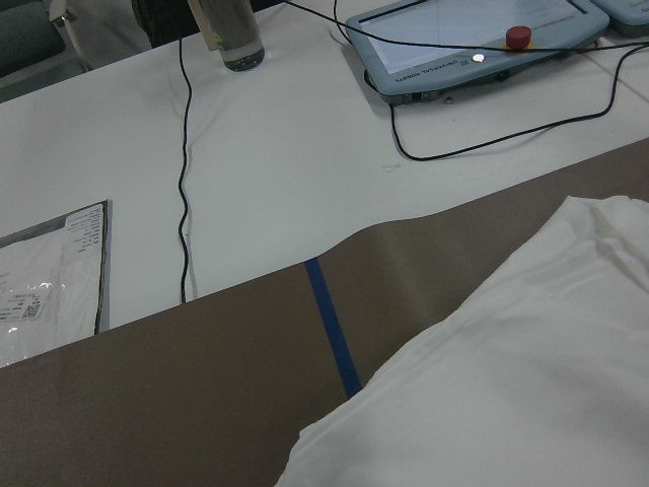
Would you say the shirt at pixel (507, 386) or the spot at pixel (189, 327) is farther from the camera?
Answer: Farther: the spot at pixel (189, 327)
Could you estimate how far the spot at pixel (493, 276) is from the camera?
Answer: About 0.294 m.
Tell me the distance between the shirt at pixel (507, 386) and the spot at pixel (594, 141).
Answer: Around 0.360 m, point to point.
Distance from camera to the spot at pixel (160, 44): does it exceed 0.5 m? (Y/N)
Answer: Y
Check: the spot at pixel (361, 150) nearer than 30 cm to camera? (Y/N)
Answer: N
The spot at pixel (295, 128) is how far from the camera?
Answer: I'd say 0.627 m.
